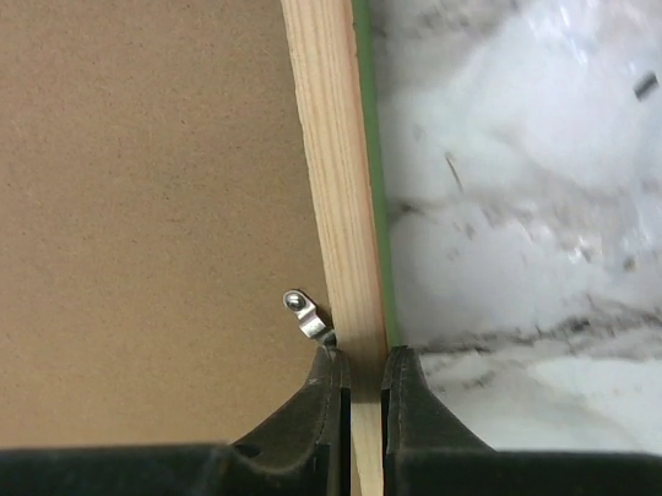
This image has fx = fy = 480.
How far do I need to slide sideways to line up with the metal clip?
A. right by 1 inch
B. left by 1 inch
B.
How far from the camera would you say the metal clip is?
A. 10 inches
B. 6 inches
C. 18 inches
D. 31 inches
B.
